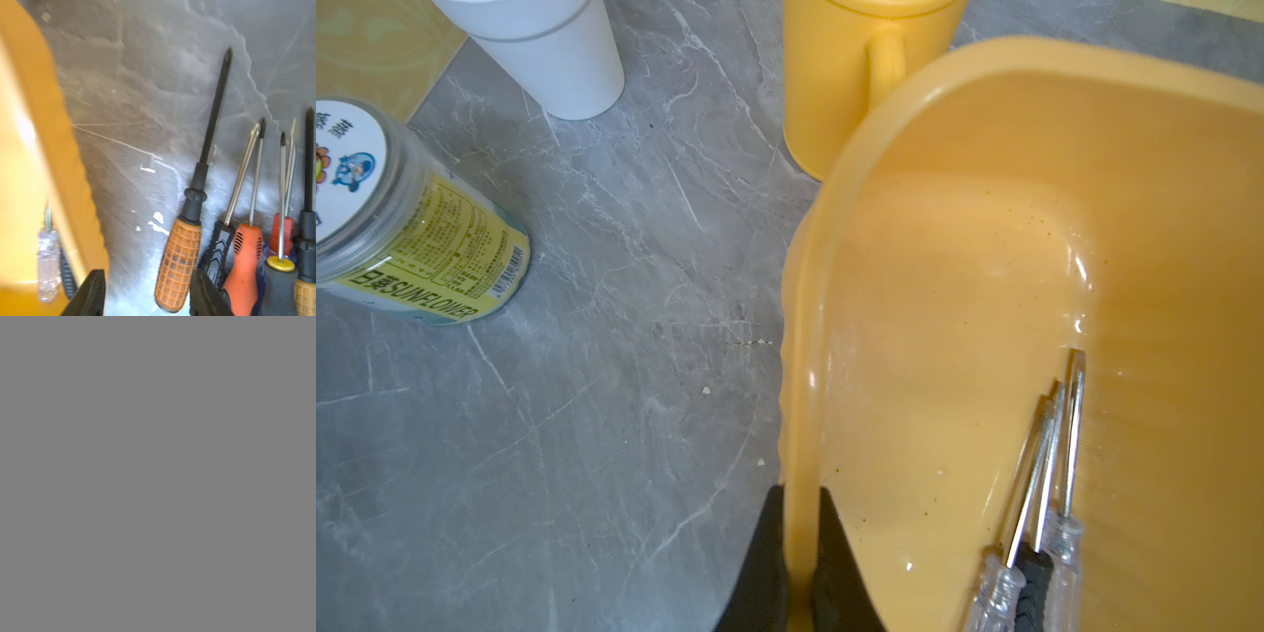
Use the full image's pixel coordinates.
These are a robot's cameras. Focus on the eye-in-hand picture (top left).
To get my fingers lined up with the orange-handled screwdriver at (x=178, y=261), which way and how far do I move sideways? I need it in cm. 2.5 right
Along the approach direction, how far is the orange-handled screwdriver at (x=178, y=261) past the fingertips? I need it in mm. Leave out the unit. 45
